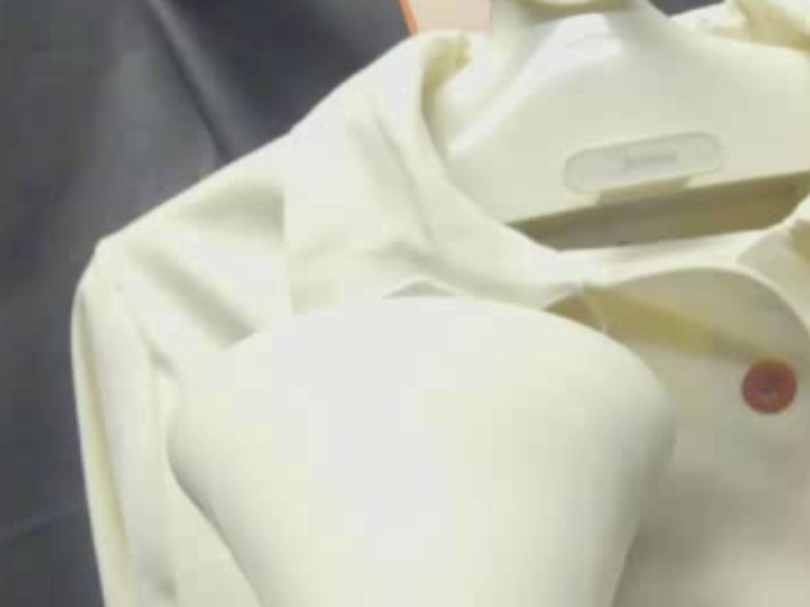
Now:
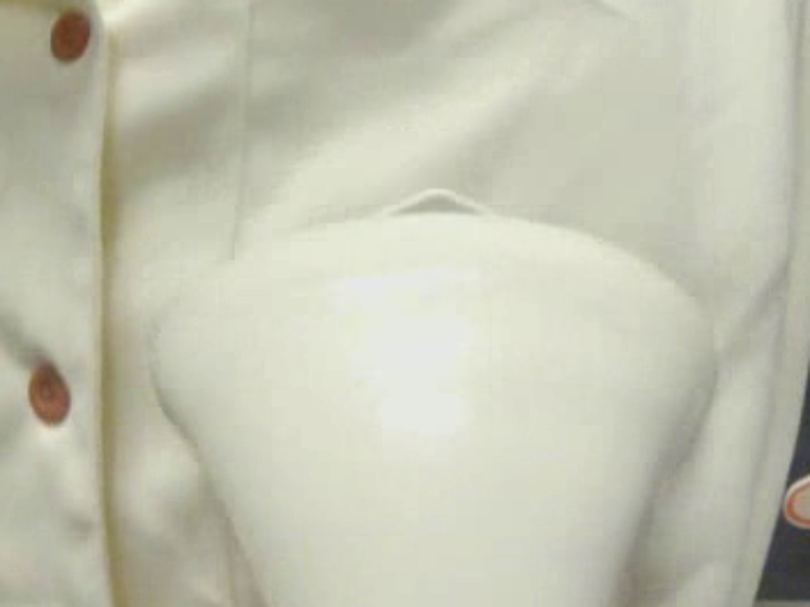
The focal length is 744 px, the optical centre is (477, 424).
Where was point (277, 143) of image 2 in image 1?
out of view
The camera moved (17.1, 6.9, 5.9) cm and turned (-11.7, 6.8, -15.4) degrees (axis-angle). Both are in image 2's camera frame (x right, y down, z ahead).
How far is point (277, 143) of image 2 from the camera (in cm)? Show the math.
Match in image 1: out of view, so can't triangulate
Depth ≈ 14.4 cm
